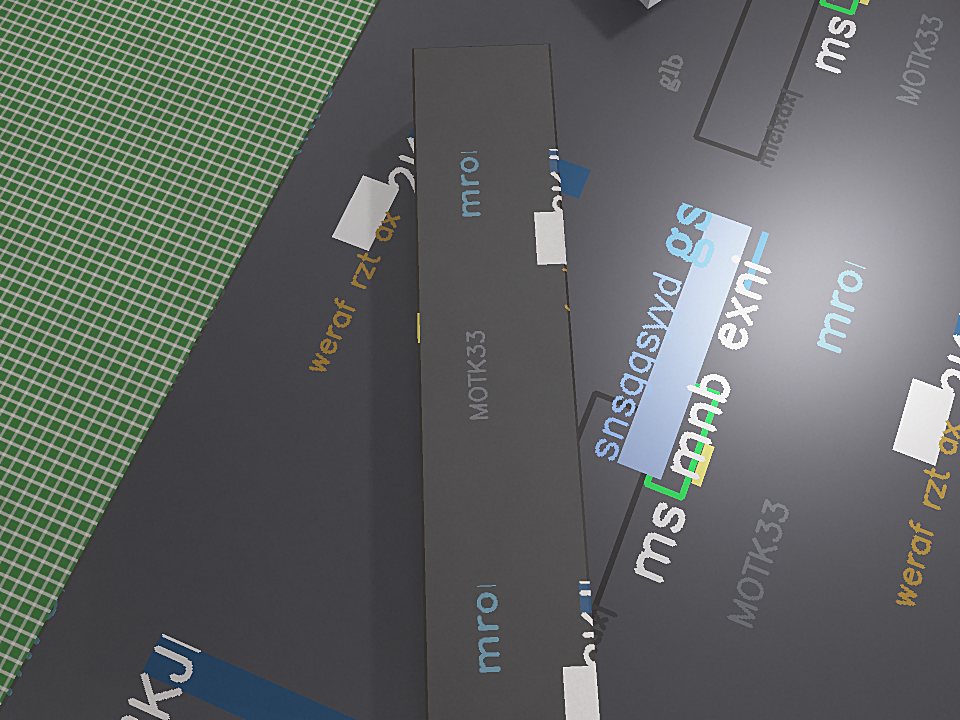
pixel [531, 423] distance from viewpoint ... 30 cm
camera depth of pixel [832, 663] ... 31 cm
distance between pixel [531, 423] and pixel [439, 560] ... 5 cm
pixel [385, 494] camera depth ... 33 cm
pixel [439, 560] compared to pixel [225, 64], nearer ... Pixel [439, 560]
pixel [513, 398] camera distance ... 30 cm
pixel [435, 528] depth (from camera) ... 29 cm
